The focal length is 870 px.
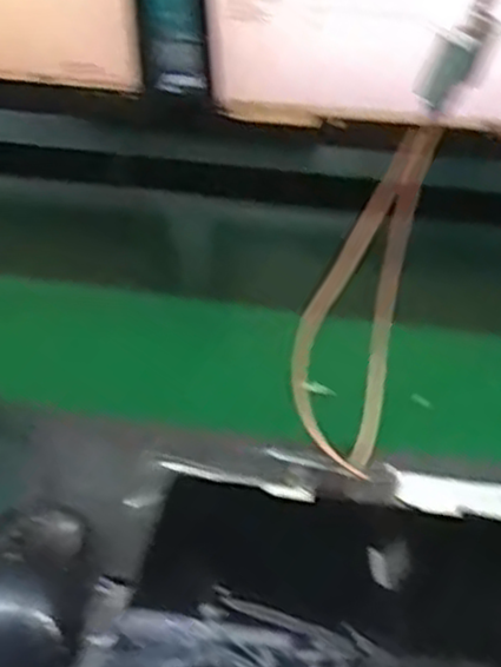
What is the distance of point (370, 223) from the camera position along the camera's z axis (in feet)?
1.633

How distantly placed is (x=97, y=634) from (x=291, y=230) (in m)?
0.501

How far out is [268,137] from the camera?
902 millimetres

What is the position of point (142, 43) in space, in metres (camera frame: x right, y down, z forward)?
(-0.099, -0.267, 0.801)

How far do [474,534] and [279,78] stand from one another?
1.460 feet

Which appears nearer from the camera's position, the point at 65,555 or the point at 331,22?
the point at 65,555

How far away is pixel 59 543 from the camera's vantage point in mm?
479

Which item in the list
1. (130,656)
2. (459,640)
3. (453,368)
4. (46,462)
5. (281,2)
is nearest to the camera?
(130,656)

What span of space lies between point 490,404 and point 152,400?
0.312 metres

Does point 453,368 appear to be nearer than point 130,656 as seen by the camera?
No

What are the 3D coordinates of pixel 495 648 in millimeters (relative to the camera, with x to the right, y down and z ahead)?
(221, 284, 771)

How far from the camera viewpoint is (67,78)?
786 millimetres

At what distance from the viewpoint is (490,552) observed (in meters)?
0.782

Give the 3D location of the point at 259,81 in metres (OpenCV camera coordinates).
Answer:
(0.008, -0.216, 0.740)

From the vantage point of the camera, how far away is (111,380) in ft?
2.544

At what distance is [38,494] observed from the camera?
0.524m

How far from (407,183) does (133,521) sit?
24.5cm

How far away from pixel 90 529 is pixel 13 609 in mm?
57

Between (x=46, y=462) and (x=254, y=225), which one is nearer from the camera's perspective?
(x=46, y=462)

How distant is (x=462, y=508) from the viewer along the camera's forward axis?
50.0 centimetres

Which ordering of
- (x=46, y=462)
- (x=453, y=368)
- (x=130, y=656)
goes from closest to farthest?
(x=130, y=656) < (x=46, y=462) < (x=453, y=368)

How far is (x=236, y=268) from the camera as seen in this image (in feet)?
2.924

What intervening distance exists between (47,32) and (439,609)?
671 millimetres
